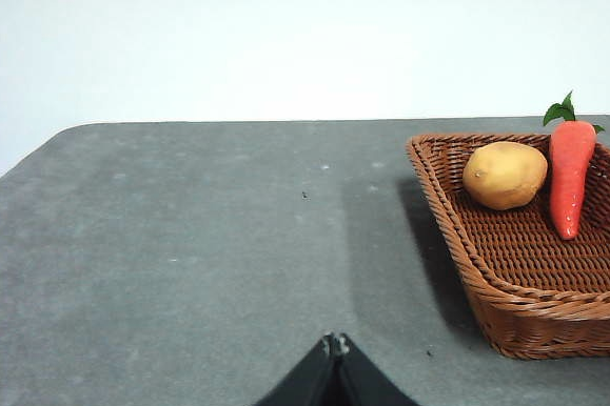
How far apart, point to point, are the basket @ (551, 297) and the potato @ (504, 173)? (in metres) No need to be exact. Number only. 0.19
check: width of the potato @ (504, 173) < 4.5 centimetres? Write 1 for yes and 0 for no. 0
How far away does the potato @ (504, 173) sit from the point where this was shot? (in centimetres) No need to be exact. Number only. 41
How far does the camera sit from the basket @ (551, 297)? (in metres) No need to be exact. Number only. 0.25
